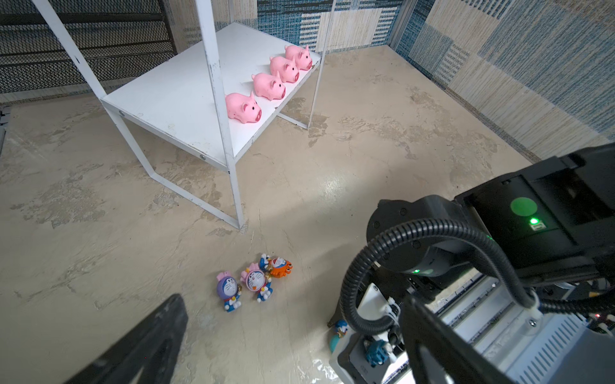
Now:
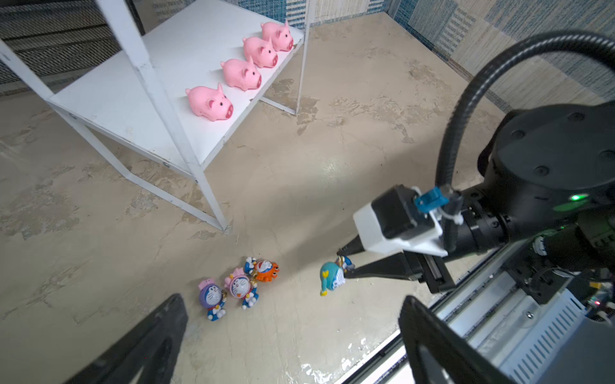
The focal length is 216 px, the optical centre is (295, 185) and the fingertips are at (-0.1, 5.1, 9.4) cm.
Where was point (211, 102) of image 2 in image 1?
[245, 106]
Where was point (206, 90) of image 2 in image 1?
[240, 96]
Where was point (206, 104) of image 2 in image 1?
[240, 107]
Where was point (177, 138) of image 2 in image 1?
[223, 128]
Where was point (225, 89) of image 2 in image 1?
[255, 97]
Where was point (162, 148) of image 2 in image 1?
[200, 143]
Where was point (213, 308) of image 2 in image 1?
[230, 299]
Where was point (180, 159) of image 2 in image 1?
[216, 153]
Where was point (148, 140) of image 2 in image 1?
[187, 135]
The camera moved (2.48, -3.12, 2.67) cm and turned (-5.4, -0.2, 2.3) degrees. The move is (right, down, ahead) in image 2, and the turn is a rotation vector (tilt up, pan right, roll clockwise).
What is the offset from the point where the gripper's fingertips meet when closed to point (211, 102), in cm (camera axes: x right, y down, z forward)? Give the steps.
Match in image 1: (245, 106)
Lens distortion: small
Without the rotation = (245, 106) rotated by (5.4, 0.2, -2.3) degrees = (240, 84)
Shift in x = 240 - 211 = 29 px
Pixels from centre = 240 - 295 = -55 px
Depth = (focal length · move right - pixels from centre · move ahead) / shift = (216 · 2.48 - (-55) · 2.67) / 29 = (535.68 - (-146.85)) / 29 = 682.53 / 29 = 23.5 cm
Right of the camera ≈ -9.1 cm
Down from the camera ≈ -8.4 cm
Offset = (right, down, depth) - fingertips = (-9.1, -8.4, 23.5) - (-0.1, 5.1, 9.4) = (-9.0, -13.5, 14.1) cm
If I closed now, would that point be between the fingertips? no
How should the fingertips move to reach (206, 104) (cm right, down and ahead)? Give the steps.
Match in image 1: (240, 107)
Lens distortion: small
Without the rotation = (240, 107) rotated by (5.4, 0.2, -2.3) degrees = (235, 86)
Shift in x = 235 - 206 = 29 px
Pixels from centre = 235 - 295 = -60 px
Depth = (focal length · move right - pixels from centre · move ahead) / shift = (216 · 2.48 - (-60) · 2.67) / 29 = (535.68 - (-160.2)) / 29 = 695.88 / 29 = 24.0 cm
Right of the camera ≈ -9.9 cm
Down from the camera ≈ -8.4 cm
Offset = (right, down, depth) - fingertips = (-9.9, -8.4, 24.0) - (-0.1, 5.1, 9.4) = (-9.8, -13.5, 14.6) cm
If I closed now, would that point be between the fingertips? no
